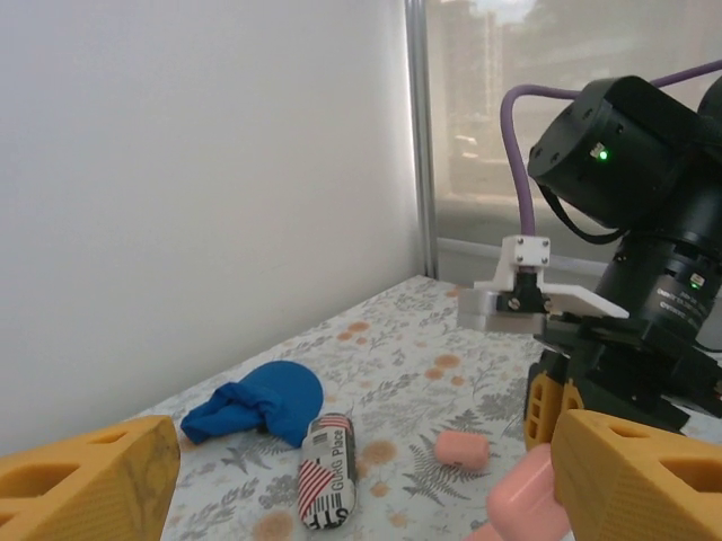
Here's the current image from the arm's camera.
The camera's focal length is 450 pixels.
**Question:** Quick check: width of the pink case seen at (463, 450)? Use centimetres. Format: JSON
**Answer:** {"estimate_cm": 3.9}

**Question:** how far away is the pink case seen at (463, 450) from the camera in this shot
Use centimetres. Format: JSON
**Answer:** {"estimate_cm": 49.5}

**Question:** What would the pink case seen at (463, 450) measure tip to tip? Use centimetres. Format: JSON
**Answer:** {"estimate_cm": 5.7}

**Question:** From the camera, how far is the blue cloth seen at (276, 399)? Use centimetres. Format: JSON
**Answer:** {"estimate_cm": 57.6}

